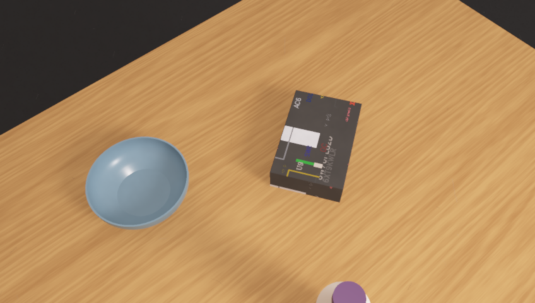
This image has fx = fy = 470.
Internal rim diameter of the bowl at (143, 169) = 127 mm
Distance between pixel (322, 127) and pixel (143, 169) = 252 mm
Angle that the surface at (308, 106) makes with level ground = 0 degrees
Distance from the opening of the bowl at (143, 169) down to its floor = 36 mm
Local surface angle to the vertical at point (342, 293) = 90 degrees
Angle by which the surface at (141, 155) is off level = 39 degrees
